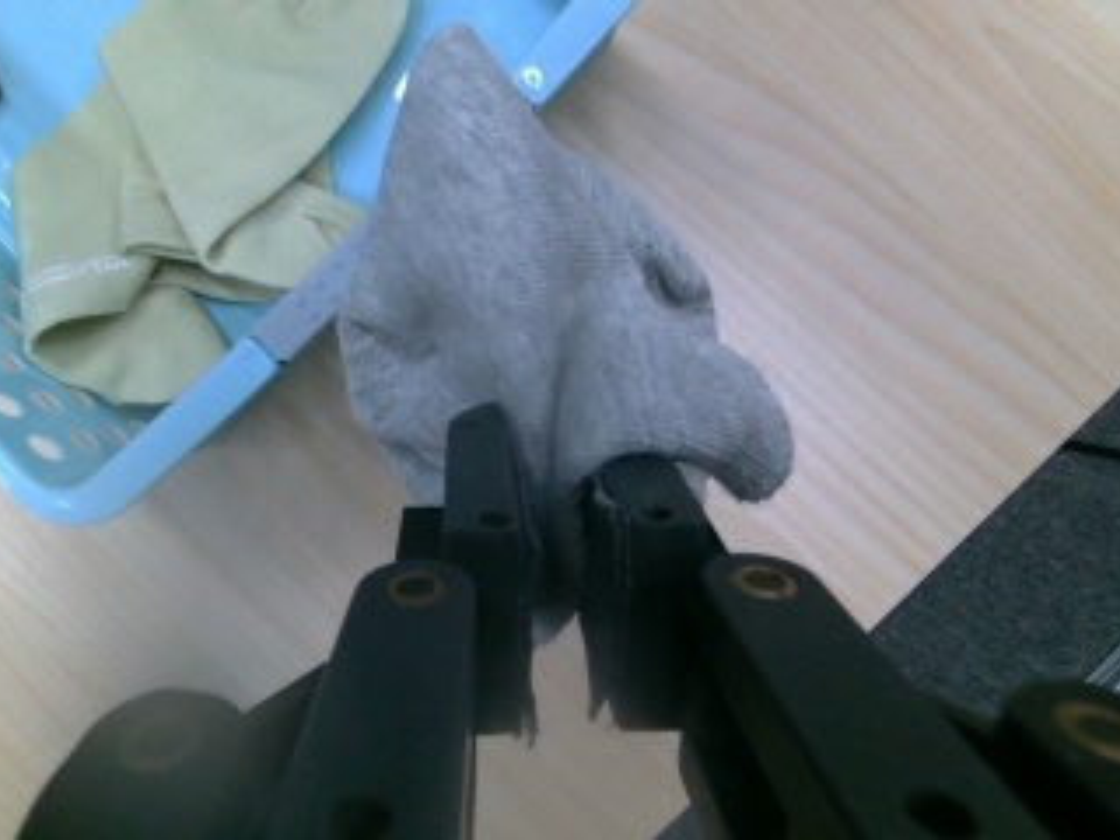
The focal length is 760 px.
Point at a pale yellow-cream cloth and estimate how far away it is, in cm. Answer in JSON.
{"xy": [180, 204], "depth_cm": 23.2}
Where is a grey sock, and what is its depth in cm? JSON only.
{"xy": [530, 306], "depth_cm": 10.2}
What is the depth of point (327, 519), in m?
0.255
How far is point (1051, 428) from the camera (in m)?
0.241
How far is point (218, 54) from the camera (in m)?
0.240
